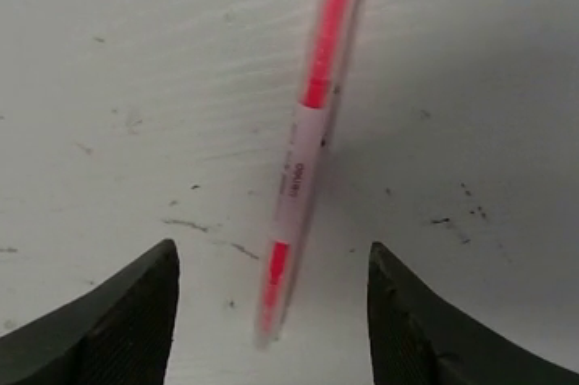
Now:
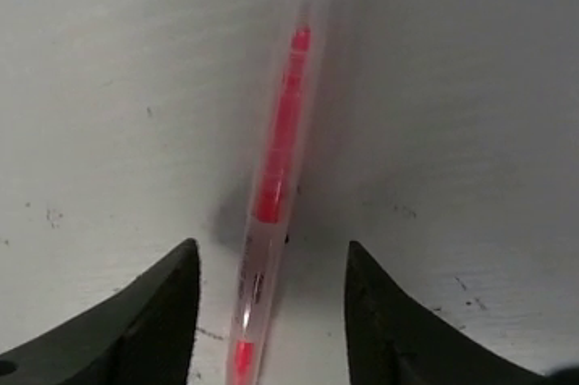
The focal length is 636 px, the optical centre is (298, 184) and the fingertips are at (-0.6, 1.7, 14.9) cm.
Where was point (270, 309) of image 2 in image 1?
[303, 221]
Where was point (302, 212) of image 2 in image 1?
[338, 113]
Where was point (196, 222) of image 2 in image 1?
[249, 126]
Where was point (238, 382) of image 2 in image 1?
[268, 310]
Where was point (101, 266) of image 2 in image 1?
[163, 176]
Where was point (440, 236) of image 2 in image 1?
[449, 140]
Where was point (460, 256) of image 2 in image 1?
[464, 160]
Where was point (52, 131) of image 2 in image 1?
[148, 38]
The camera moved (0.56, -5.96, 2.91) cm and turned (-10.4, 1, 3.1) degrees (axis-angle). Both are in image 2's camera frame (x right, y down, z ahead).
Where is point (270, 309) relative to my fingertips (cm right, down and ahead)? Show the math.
Same point in image 1: (303, 221)
Lens distortion: small
With the camera's turn undone = (303, 221) rotated by (10.4, -1, -3.1) degrees = (291, 105)
Parallax in y = 105 - 309 = -204 px
Pixels from centre = 105 - 184 = -79 px
Depth = (focal length * move down - pixels from centre * move ahead) / parallax = (636 * (-5.96) - (-79) * 2.91) / (-204) = (-3790.56 - (-229.89)) / (-204) = -3560.67 / (-204) = 17.5 cm
Right of the camera = (x - centre x) * depth / focal length = (270 - 298) * 17.5 / 636 = -0.8 cm
Down from the camera = (y - centre y) * depth / focal length = (309 - 184) * 17.5 / 636 = 3.4 cm
Offset = (right, down, depth) - fingertips = (-0.8, 3.4, 17.5) - (-0.6, 1.7, 14.9) = (-0.2, 1.7, 2.6) cm
Between the fingers? no
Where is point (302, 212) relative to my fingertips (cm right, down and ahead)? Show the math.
Same point in image 1: (338, 113)
Lens distortion: small
With the camera's turn undone = (338, 113) rotated by (10.4, -1, -3.1) degrees = (321, -9)
Parallax in y = -9 - 212 = -221 px
Pixels from centre = -9 - 184 = -193 px
Depth = (focal length * move down - pixels from centre * move ahead) / parallax = (636 * (-5.96) - (-193) * 2.91) / (-221) = (-3790.56 - (-561.63)) / (-221) = -3228.93 / (-221) = 14.6 cm
Right of the camera = (x - centre x) * depth / focal length = (302 - 298) * 14.6 / 636 = 0.1 cm
Down from the camera = (y - centre y) * depth / focal length = (212 - 184) * 14.6 / 636 = 0.6 cm
Offset = (right, down, depth) - fingertips = (0.1, 0.6, 14.6) - (-0.6, 1.7, 14.9) = (0.7, -1.1, -0.3) cm
Between the fingers? maybe
